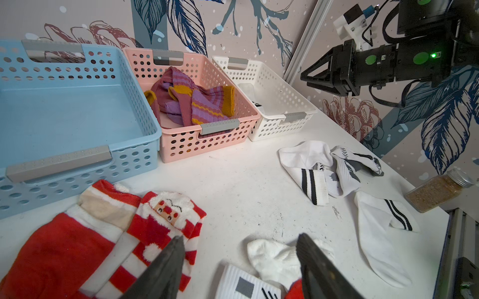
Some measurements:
Relative to the end effector, the Santa sock seen at <67, 248> falls on the left.
Horizontally, the pink basket seen at <183, 143> is offset from the gripper to the left.
Aligning the fingers with the Santa sock seen at <67, 248>, as seen in the wrist camera, takes a vertical move of 9.2cm down.
